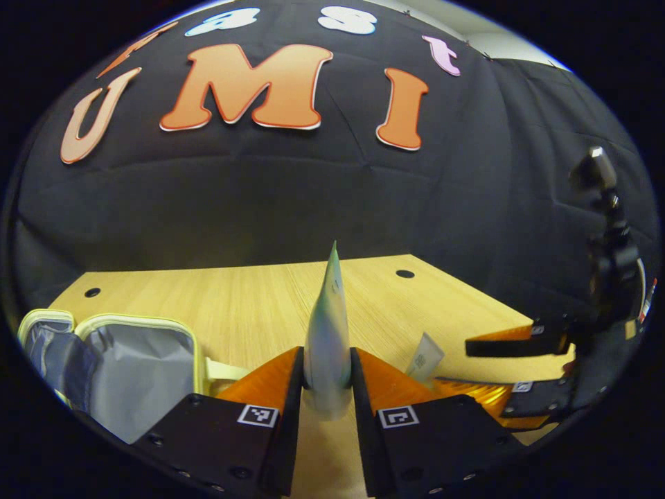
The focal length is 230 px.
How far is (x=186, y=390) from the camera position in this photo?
181mm

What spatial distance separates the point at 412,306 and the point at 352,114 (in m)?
0.546

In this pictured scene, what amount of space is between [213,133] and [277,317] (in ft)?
1.562

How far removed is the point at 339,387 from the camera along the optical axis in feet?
0.333

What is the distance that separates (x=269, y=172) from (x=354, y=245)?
0.337 metres

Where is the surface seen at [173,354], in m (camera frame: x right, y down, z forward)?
(-0.230, 0.172, 0.225)

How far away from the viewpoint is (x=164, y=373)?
19.1cm

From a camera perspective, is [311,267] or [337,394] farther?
[311,267]

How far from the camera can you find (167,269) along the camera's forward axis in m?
0.495

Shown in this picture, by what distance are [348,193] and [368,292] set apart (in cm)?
29.3

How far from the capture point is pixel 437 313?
1.352 ft

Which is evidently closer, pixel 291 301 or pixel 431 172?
pixel 291 301

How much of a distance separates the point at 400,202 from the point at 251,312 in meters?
0.525

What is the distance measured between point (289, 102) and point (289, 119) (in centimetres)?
5.4

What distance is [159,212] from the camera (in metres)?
0.423

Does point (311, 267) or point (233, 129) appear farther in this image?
point (311, 267)

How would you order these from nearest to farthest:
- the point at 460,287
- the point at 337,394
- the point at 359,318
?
the point at 337,394 < the point at 359,318 < the point at 460,287

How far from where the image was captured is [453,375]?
24.6 cm

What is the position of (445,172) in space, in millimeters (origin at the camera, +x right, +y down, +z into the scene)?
(370, -287, 623)

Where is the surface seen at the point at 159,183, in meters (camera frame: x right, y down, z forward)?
(-0.414, -0.184, 0.391)

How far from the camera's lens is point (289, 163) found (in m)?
0.488

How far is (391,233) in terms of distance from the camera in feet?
2.209

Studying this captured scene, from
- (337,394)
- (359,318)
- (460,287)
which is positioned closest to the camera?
(337,394)
